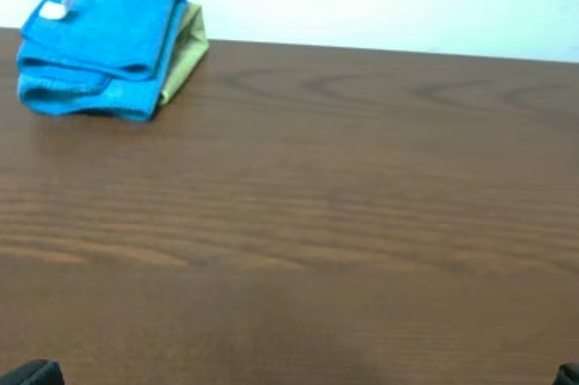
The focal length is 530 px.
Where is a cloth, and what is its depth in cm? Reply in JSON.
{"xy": [95, 53], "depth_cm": 43.5}
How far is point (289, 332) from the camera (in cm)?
29.4
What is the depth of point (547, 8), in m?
0.60
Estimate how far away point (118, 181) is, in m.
0.39
